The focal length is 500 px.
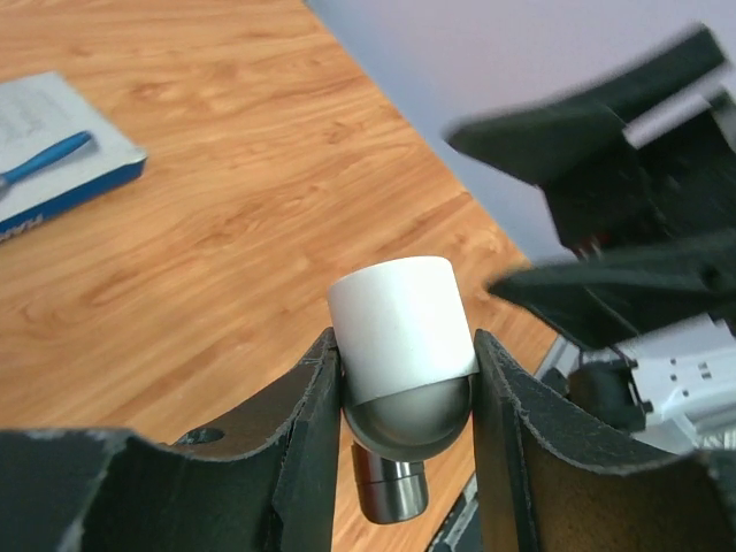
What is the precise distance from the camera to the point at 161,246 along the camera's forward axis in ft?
1.60

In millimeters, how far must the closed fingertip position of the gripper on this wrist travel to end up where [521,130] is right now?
115

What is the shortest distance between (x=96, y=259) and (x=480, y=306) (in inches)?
17.56

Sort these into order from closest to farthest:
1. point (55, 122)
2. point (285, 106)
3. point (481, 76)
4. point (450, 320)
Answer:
point (450, 320), point (55, 122), point (285, 106), point (481, 76)

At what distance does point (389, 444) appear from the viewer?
0.12 meters

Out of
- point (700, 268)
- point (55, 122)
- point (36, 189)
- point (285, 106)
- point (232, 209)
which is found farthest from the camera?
point (285, 106)

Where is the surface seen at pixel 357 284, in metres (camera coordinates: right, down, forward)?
(-0.002, 0.002, 0.119)

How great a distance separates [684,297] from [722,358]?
363 millimetres

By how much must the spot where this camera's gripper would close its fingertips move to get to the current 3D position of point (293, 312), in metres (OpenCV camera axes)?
(-0.088, 0.018, 0.371)

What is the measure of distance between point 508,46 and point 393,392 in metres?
0.74

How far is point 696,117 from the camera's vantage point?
0.21 m

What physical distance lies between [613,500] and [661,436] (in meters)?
0.83

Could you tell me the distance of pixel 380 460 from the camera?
12.7cm

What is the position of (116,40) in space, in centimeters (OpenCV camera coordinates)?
(-28.2, -26.6, 58.9)

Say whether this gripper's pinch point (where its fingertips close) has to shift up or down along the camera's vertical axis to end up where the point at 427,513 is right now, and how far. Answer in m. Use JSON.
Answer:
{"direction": "down", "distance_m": 0.212}

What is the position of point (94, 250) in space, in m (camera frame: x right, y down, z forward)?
(-0.236, -0.022, 0.455)

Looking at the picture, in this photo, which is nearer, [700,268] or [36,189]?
[700,268]

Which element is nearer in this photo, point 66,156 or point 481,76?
point 66,156

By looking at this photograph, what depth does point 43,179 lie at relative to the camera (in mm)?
430

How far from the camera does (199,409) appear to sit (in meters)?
0.43

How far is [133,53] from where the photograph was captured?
0.59 metres

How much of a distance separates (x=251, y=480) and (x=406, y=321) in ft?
0.21

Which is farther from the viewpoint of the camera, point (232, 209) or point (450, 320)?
point (232, 209)

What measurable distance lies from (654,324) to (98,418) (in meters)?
0.38

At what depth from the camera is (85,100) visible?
488 mm

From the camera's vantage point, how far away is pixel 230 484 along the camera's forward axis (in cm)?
4.9

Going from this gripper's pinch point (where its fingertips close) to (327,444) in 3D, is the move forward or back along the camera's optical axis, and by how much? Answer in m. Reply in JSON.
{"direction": "back", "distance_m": 0.047}
